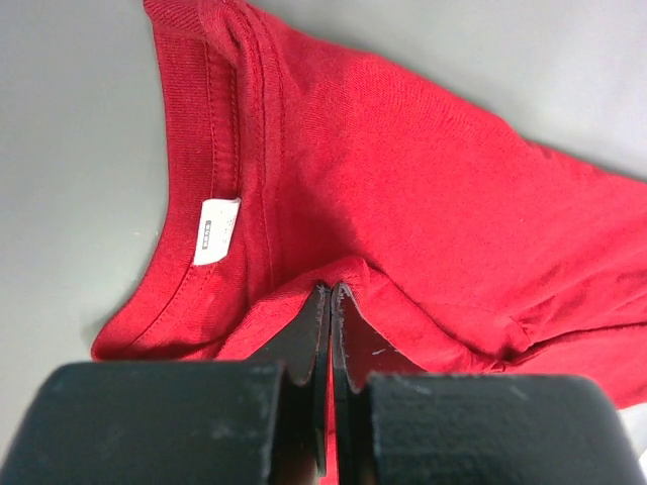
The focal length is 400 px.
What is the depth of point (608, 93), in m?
0.22
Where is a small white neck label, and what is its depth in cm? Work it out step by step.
Position in the image: (218, 214)
Endpoints: (211, 263), (222, 199)
Apparent size = √((222 - 211)² + (263 - 199)²) = 65 px
True size ≈ 2.6 cm
Depth = focal length · true size / apparent size = 400 · 2.6 / 65 = 16.0 cm
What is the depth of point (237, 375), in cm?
3.4
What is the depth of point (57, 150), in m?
0.13
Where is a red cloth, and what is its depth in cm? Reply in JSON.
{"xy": [490, 252], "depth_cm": 23.8}
